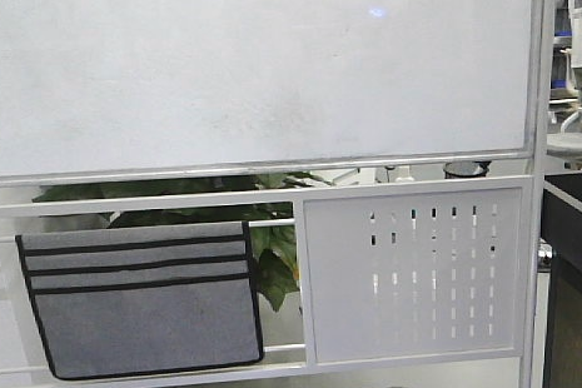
the grey striped pouch seen at (152, 299) width estimate ... 401 mm.
range to the grey striped pouch seen at (152, 299) ... 1158 mm.
Euclidean the grey striped pouch seen at (152, 299)–the whiteboard seen at (102, 85) ... 382 mm.
